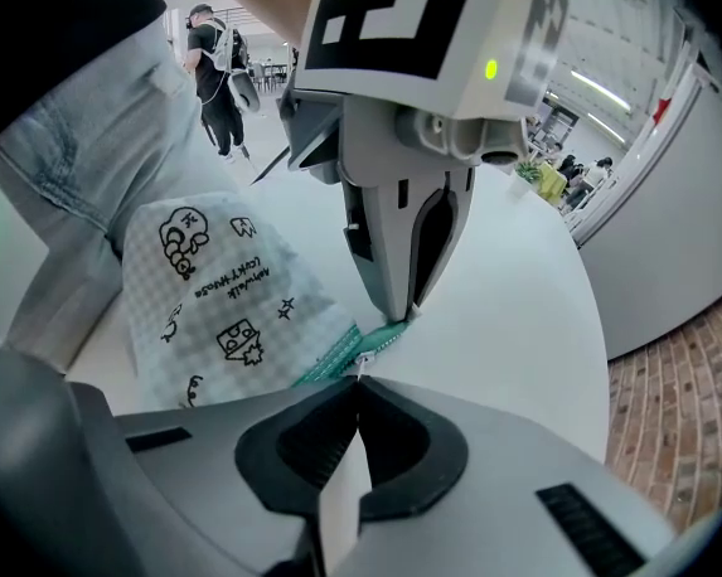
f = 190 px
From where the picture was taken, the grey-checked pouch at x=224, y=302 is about 9.9 cm away.
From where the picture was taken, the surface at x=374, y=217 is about 9.6 cm away.
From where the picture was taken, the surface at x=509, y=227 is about 28.1 cm away.
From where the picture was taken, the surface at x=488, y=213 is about 28.8 cm away.
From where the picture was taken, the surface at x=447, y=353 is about 14.6 cm away.
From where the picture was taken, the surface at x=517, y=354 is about 15.5 cm away.
